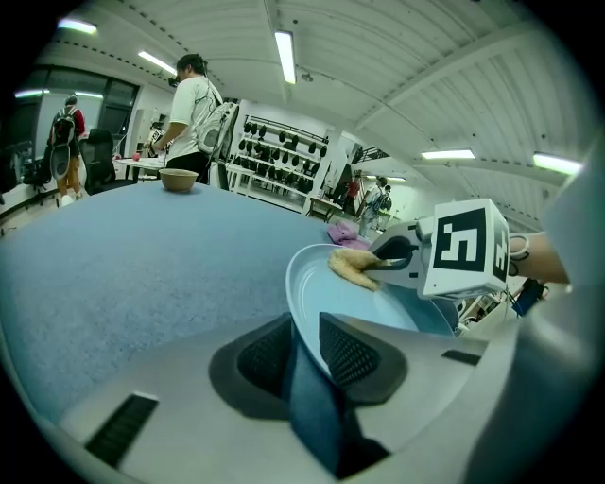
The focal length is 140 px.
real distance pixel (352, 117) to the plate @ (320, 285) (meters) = 4.16
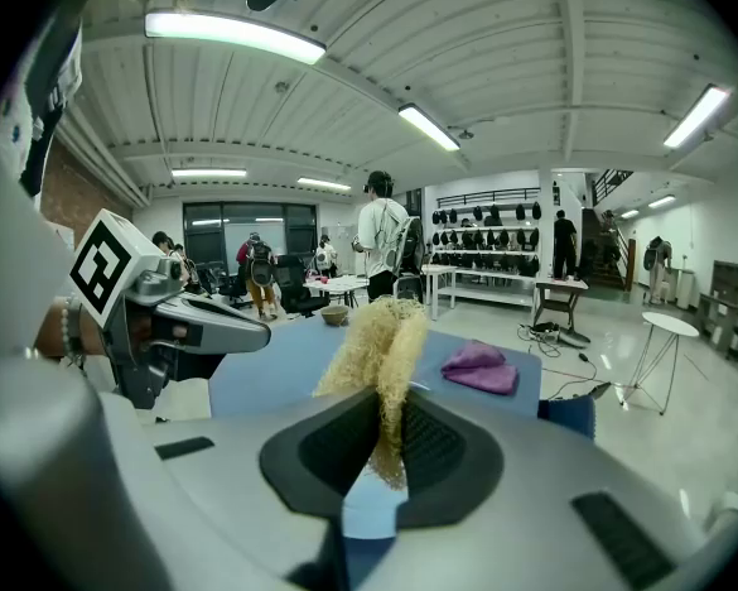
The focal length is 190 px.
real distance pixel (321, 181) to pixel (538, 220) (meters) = 3.92
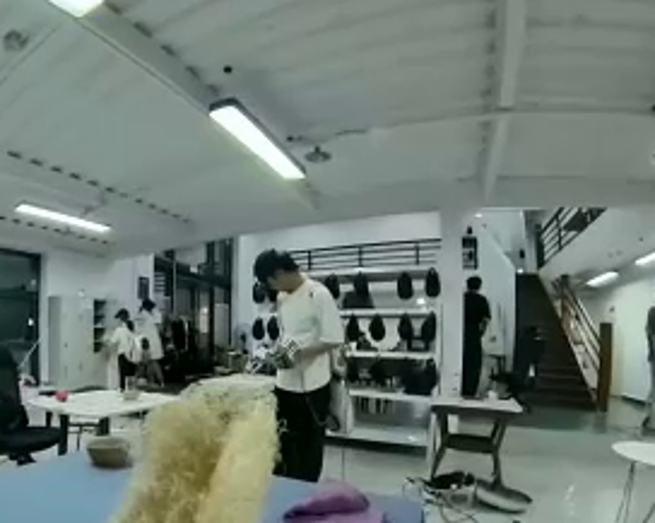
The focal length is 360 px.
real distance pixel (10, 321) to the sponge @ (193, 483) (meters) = 5.67
